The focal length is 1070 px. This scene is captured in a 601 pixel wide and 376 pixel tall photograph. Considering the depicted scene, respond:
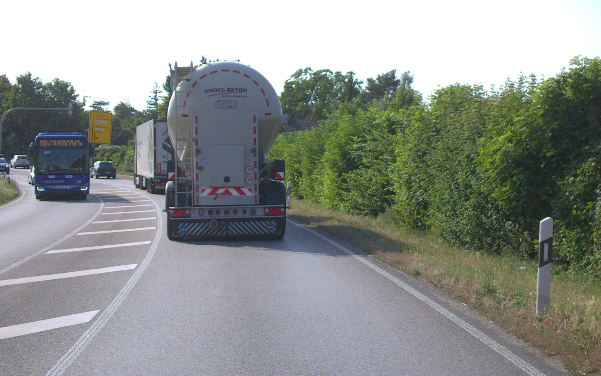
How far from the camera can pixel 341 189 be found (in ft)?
120

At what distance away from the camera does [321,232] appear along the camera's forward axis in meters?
25.1

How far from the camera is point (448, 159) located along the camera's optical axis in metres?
22.8

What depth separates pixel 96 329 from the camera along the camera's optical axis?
10.2 metres

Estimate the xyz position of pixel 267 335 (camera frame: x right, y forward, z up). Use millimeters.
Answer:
(-285, 9971, -1391)

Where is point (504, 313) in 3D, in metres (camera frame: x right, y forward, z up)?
(2.13, 11.08, -1.32)

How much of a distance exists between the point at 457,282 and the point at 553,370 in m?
5.39

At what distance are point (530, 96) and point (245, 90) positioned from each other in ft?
21.3

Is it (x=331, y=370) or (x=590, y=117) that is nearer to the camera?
(x=331, y=370)

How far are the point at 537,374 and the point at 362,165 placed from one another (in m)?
27.1

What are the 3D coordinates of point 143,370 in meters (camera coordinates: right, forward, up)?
(-1.18, 8.16, -1.41)

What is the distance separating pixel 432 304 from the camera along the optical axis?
40.6 feet

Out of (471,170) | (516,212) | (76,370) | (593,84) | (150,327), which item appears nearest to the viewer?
(76,370)

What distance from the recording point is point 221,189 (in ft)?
72.3

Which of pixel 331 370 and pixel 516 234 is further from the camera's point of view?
pixel 516 234

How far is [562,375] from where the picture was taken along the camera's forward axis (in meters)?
8.23

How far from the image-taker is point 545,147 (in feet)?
58.7

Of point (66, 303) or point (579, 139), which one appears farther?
point (579, 139)

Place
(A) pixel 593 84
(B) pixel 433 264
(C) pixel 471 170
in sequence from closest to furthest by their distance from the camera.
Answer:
(B) pixel 433 264 → (A) pixel 593 84 → (C) pixel 471 170

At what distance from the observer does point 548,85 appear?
17423mm

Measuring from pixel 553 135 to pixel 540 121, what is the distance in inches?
20.6

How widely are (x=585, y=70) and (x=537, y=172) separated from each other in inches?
72.4

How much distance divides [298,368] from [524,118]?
11.3 metres
